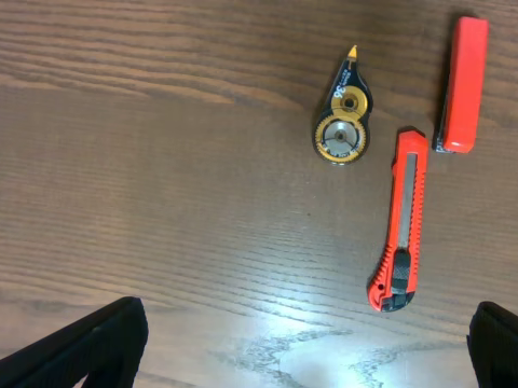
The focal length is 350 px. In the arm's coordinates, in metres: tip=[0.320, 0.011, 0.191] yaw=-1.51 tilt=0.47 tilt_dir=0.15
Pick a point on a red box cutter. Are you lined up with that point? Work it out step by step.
Red box cutter: pixel (395, 279)
Where the gripper would land: (316, 236)
Gap right in the image ≈ 0.064 m
Gap up in the image ≈ -0.033 m
Image right, in the arm's axes = (cos(yaw), sin(yaw)) = (cos(-1.51), sin(-1.51)) = (0.061, -0.998)
Image up, in the arm's axes = (-sin(yaw), cos(yaw)) = (0.998, 0.061)
Move = gap right * image right + gap up * image up = 0.064 * (0.061, -0.998) + (-0.033) * (0.998, 0.061) = (-0.029, -0.066) m
New position = tip + move = (0.320, 0.011) + (-0.029, -0.066) = (0.291, -0.055) m
Length of the move = sqrt((-0.029)^2 + (-0.066)^2) = 0.072 m
Lined up (within 0.02 m)? 0.072 >= 0.02, so no
